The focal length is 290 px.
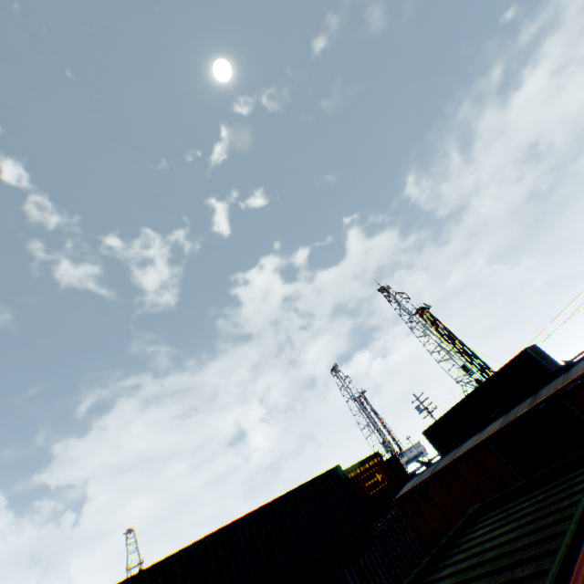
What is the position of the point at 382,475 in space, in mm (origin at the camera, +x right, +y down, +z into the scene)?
(5893, 11935, 18953)

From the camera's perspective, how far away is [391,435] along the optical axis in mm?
74875

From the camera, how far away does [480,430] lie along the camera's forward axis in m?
10.7

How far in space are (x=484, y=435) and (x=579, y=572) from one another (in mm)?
9648

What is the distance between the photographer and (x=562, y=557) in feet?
6.57

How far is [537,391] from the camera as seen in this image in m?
9.25

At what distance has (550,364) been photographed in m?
21.1

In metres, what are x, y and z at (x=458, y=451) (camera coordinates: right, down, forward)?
(6.00, 5.74, 10.52)

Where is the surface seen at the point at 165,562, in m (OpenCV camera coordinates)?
(-4.38, 9.37, 10.11)

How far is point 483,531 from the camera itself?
396 centimetres

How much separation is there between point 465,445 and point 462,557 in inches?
323

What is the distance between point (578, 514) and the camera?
2.40 metres

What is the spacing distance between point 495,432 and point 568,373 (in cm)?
268

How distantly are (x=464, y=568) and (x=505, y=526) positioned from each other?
0.77 m

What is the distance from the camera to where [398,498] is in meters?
11.9

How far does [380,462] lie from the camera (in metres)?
19.7

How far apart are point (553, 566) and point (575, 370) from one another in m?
8.70

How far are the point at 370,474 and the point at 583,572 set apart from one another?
20.0 m
